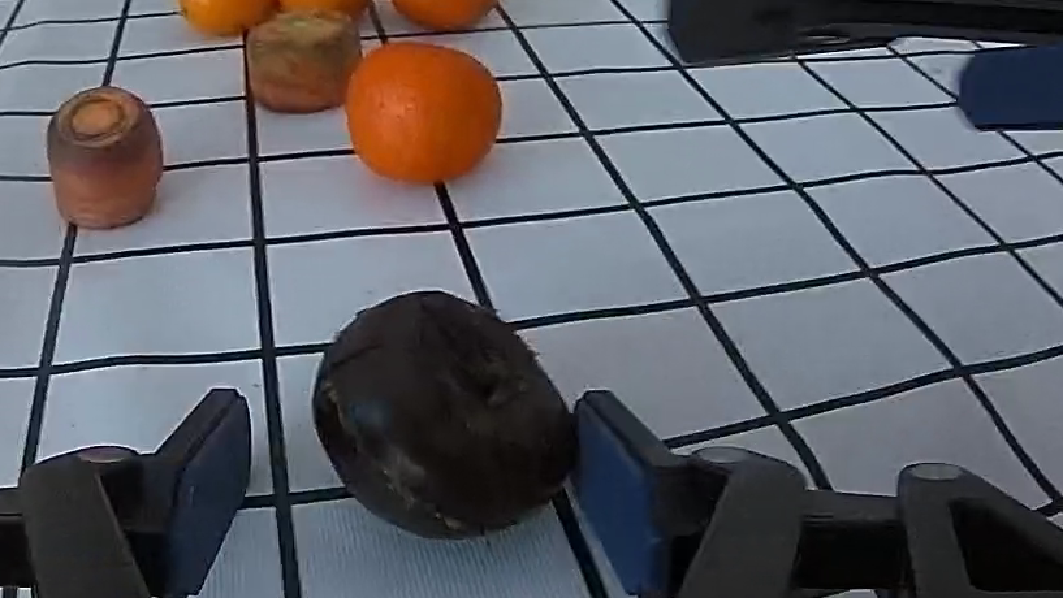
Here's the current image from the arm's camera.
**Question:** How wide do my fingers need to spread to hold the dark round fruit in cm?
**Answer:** That'd be about 3.4 centimetres.

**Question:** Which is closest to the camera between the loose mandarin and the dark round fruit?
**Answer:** The dark round fruit sits closer.

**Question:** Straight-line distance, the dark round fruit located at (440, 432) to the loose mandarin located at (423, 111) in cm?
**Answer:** Around 11.7 centimetres, point to point.

